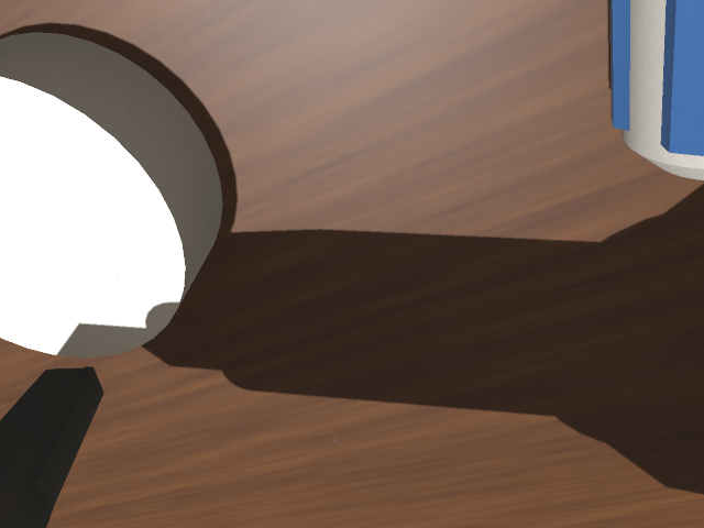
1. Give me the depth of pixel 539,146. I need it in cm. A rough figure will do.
8
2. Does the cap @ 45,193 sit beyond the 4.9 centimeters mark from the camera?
Yes
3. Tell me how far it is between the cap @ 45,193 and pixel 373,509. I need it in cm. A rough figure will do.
10
